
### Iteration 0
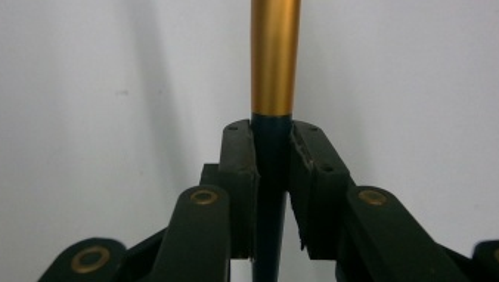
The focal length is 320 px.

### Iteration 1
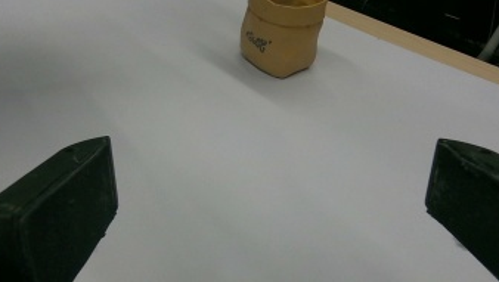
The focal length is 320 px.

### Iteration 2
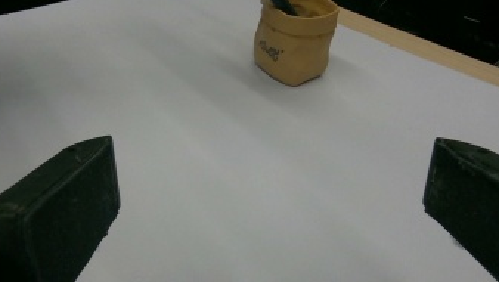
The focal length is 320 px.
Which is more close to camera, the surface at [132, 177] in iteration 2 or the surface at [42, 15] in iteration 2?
the surface at [132, 177] in iteration 2
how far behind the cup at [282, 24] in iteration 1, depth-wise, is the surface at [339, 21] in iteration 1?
18.7 cm
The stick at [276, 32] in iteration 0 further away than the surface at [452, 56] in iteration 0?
no
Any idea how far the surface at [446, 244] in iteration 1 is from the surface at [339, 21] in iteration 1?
36.4 cm
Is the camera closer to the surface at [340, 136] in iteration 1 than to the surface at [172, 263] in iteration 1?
no
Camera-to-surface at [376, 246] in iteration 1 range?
20.4 cm
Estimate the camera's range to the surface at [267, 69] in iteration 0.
7.6 cm
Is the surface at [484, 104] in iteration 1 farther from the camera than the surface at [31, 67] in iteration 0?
yes
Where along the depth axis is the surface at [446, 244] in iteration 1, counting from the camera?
20.8 cm
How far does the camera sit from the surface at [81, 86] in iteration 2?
33.1 cm
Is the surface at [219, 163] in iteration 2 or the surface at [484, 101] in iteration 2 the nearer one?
the surface at [219, 163] in iteration 2
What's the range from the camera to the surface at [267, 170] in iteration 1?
24.3 cm
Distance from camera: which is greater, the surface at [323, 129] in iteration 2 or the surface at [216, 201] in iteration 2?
the surface at [323, 129] in iteration 2
